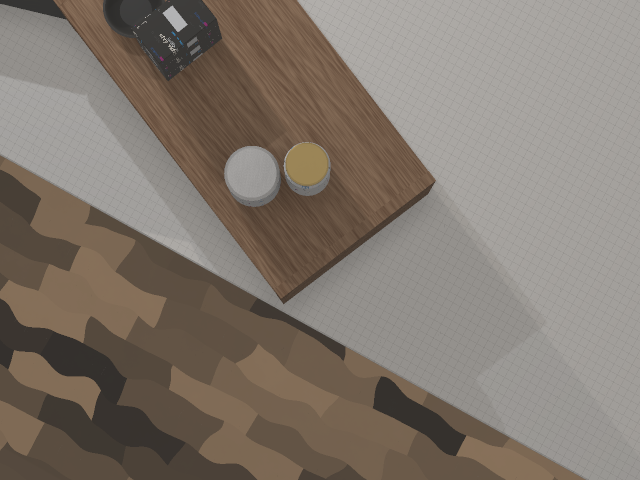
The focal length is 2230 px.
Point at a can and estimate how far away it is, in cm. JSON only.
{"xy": [252, 176], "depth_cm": 296.9}
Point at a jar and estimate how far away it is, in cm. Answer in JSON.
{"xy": [307, 168], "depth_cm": 293.8}
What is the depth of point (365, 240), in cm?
325.8
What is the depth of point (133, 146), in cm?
331.2
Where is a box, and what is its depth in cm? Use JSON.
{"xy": [177, 34], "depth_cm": 291.9}
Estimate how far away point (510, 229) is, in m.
3.304
